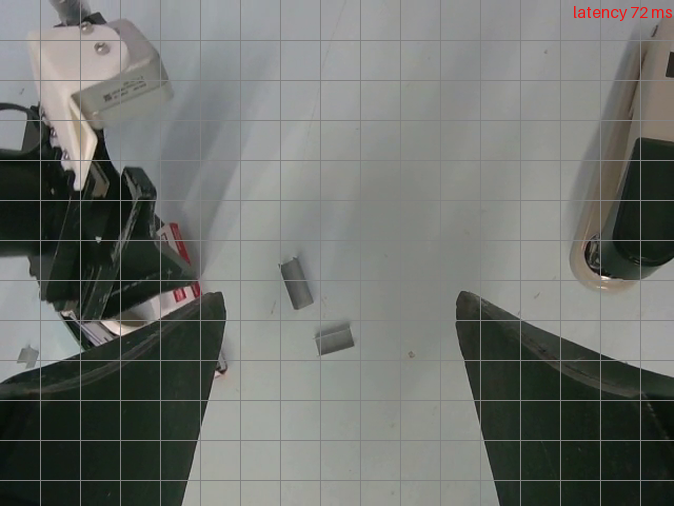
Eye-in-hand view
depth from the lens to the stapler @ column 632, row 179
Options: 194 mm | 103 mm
194 mm
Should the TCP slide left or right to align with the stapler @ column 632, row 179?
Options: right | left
right
